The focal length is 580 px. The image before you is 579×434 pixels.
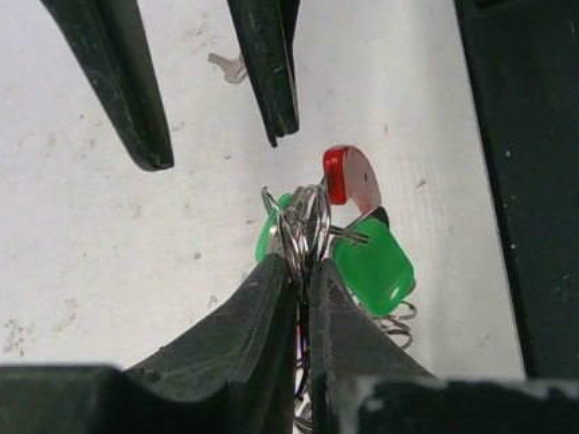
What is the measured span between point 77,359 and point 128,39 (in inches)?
12.27

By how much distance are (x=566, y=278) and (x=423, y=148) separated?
116mm

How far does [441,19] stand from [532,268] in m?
0.19

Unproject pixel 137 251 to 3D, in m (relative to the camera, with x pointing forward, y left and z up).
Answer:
(0.422, 0.108, -0.025)

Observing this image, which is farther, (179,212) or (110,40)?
(179,212)

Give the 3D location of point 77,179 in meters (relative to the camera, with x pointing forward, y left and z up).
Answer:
(0.494, 0.176, 0.032)

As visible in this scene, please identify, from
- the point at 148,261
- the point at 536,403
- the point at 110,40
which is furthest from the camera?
the point at 148,261

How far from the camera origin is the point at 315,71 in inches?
16.74

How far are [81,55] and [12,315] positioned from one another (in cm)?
37.3

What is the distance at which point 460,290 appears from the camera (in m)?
0.30

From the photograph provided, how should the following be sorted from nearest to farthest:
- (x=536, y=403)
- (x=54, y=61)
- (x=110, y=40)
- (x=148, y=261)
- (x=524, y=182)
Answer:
(x=536, y=403), (x=110, y=40), (x=524, y=182), (x=148, y=261), (x=54, y=61)

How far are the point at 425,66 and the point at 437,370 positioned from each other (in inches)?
7.88

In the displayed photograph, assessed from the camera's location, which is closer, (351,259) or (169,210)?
(351,259)

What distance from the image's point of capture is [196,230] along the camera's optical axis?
0.41 m

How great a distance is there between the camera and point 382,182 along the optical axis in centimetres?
35.5

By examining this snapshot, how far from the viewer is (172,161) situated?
15.4 cm

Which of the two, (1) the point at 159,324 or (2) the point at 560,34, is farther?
(1) the point at 159,324

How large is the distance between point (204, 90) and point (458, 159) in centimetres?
22.5

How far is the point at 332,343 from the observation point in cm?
8.8

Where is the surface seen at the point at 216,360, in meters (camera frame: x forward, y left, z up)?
(0.083, 0.010, -0.020)

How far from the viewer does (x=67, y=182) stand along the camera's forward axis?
0.50m

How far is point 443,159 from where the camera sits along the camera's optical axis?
1.124 ft

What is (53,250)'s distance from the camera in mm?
465
